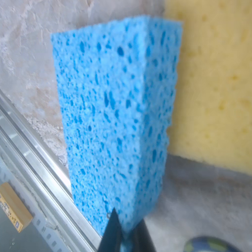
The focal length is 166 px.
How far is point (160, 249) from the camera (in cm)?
12.3
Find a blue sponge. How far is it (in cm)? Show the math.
Pixel: (114, 107)
Edges: (114, 20), (141, 220)
Size in pixels = √((141 - 114)² + (220 - 20)²) = 202 px
Actual size ≈ 7.5 cm
Depth = focal length × actual size / size in pixels = 166 × 7.5 / 202 = 6.2 cm
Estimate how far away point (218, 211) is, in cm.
9.2
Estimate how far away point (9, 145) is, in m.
0.201
